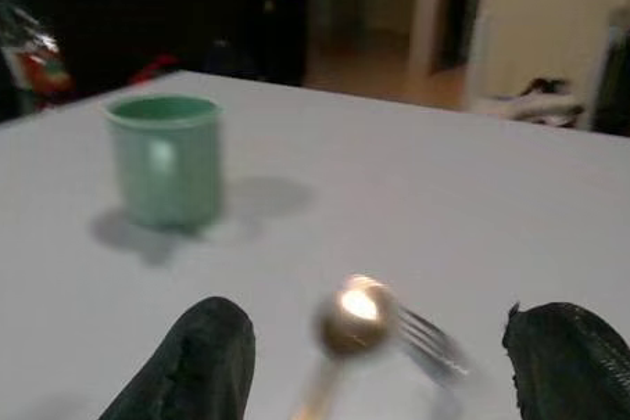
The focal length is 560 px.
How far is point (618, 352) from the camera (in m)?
0.076
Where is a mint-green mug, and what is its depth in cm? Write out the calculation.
Pixel: (165, 135)
Edges: (116, 164), (221, 160)
Size in pixels = √((221 − 116)² + (164 − 160)²) = 105 px
Actual size ≈ 6.9 cm
Distance = focal length × actual size / size in pixels = 560 × 6.9 / 105 = 36.8 cm
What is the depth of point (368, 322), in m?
0.285
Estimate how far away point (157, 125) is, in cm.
34.2
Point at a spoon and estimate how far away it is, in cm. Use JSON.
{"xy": [357, 319], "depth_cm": 28.6}
